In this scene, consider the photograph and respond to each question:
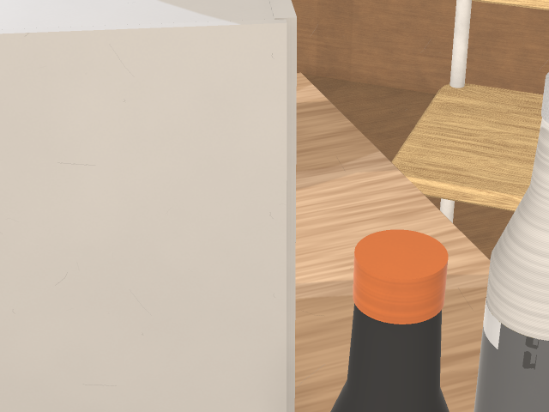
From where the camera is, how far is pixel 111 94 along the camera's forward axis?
38.4 cm

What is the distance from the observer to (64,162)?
39.5 centimetres

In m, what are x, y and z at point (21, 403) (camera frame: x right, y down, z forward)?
(-0.100, 0.078, 0.445)

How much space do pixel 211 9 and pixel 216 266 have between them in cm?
9.7

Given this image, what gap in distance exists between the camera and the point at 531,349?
0.52 meters

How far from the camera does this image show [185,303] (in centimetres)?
42.9

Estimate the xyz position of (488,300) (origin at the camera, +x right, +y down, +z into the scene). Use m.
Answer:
(0.102, 0.045, 0.535)

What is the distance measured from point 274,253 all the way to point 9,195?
0.10 metres

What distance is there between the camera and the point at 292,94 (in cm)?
39.4

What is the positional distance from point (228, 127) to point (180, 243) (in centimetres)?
5.0

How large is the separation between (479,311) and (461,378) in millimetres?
72

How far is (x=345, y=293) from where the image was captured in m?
0.75

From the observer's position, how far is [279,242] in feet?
1.38

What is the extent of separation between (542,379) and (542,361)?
0.01 meters

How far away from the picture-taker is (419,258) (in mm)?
358

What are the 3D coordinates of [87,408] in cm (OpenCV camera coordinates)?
(-7.5, 8.1, 45.0)

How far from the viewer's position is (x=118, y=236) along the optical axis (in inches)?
16.21
